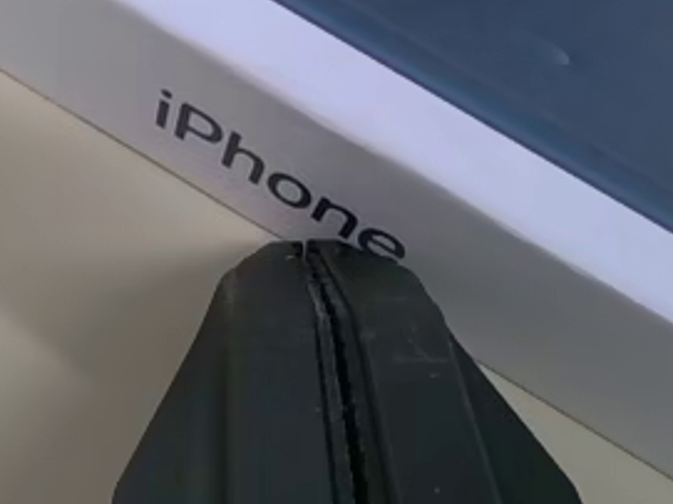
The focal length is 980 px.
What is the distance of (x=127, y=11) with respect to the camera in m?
0.08

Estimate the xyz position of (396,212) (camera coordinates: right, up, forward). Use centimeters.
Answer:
(0.5, 0.4, 8.9)

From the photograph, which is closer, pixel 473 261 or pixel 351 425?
pixel 351 425

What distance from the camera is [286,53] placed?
0.272ft

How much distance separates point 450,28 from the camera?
0.288 feet

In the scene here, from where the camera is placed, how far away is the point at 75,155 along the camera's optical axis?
10.3 centimetres

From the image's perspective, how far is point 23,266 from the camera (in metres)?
0.10

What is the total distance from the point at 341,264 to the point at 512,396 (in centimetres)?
2.7

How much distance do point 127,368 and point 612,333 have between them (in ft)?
0.15

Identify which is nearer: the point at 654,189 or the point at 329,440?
the point at 329,440

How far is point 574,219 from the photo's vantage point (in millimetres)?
85

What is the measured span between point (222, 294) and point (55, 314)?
0.03 meters

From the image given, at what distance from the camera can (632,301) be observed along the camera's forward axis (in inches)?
3.30

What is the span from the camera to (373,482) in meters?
0.06

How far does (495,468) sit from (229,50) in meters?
0.04

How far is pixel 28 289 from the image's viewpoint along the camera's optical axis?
9.8 centimetres

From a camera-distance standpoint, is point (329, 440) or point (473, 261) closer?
point (329, 440)

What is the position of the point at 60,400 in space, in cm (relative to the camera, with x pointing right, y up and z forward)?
(-2.7, -1.5, 9.4)

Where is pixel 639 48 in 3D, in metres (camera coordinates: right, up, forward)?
(0.028, 0.019, 0.093)
